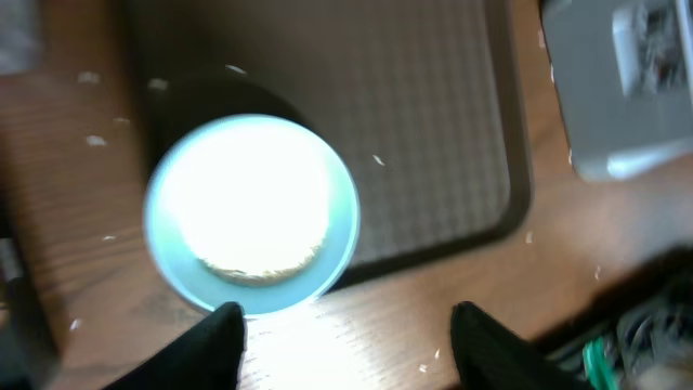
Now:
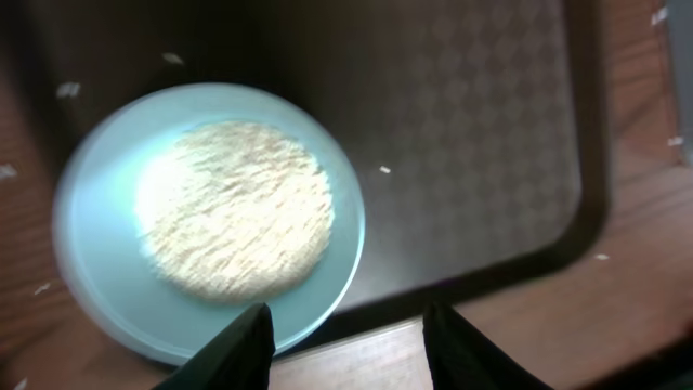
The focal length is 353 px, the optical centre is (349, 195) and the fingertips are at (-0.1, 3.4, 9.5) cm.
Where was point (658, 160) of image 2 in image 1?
[561, 174]
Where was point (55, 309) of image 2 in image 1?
[116, 256]
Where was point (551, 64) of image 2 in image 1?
[486, 98]
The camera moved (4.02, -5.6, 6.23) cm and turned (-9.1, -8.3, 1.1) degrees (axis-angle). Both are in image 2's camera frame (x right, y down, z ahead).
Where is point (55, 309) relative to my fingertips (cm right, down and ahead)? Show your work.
Match in image 1: (116, 256)
Lens distortion: small
Corrected for the turn = (116, 256) rotated by (9.1, 8.3, -1.1) degrees = (187, 200)
Disparity in x = 187 - 55 = 132 px
Pixels from centre = 187 - 349 = -162 px
Depth = (focal length * move right - pixels from centre * move ahead) / disparity = (353 * 4.02 - (-162) * 6.23) / 132 = (1419.06 - (-1009.26)) / 132 = 2428.32 / 132 = 18.4 cm
Right of the camera ≈ -15.5 cm
Down from the camera ≈ 6.0 cm
Offset = (right, down, depth) - fingertips = (-15.5, 6.0, 18.4) - (-0.1, 3.4, 9.5) = (-15.4, 2.6, 8.9) cm
Between the fingers? no
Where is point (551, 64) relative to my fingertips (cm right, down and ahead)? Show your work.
Match in image 1: (486, 98)
Lens distortion: small
Corrected for the turn = (486, 98) rotated by (9.1, 8.3, -1.1) degrees = (557, 21)
Disparity in y = 21 - 64 = -43 px
Pixels from centre = 21 - 195 = -174 px
Depth = (focal length * move down - pixels from centre * move ahead) / disparity = (353 * (-5.6) - (-174) * 6.23) / (-43) = (-1976.8 - (-1084.02)) / (-43) = -892.78 / (-43) = 20.8 cm
Right of the camera = (x - centre x) * depth / focal length = (551 - 349) * 20.8 / 353 = 11.9 cm
Down from the camera = (y - centre y) * depth / focal length = (64 - 195) * 20.8 / 353 = -7.7 cm
Offset = (right, down, depth) - fingertips = (11.9, -7.7, 20.8) - (-0.1, 3.4, 9.5) = (12.0, -11.1, 11.3) cm
Between the fingers? no
